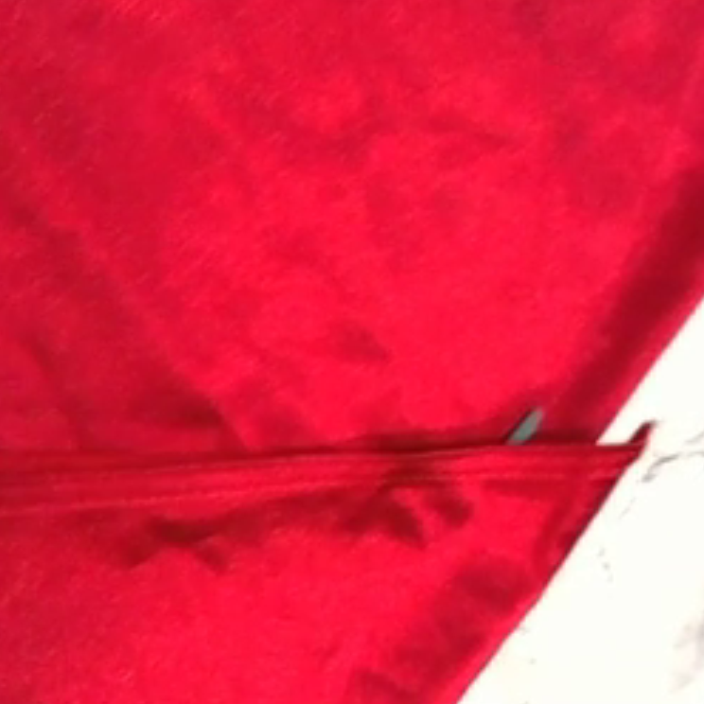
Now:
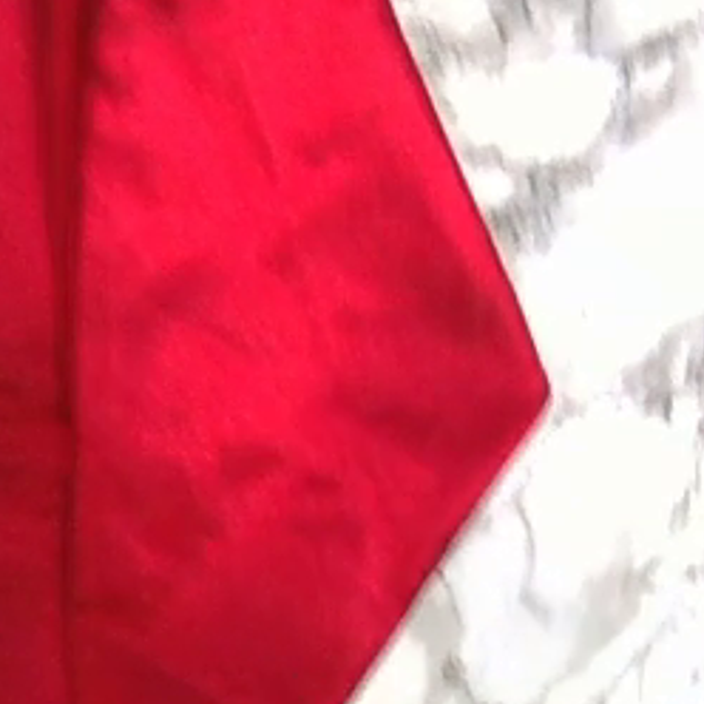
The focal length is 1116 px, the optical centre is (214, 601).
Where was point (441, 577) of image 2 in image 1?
[520, 626]
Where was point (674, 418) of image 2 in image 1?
out of view
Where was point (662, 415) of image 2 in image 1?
out of view
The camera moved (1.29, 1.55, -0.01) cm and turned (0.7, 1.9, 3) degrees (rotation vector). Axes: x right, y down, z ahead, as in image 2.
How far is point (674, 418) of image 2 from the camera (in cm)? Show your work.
In image 1: out of view, so can't triangulate
Estimated depth ≈ 41.2 cm
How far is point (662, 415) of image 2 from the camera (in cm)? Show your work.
In image 1: out of view, so can't triangulate
Estimated depth ≈ 40.7 cm
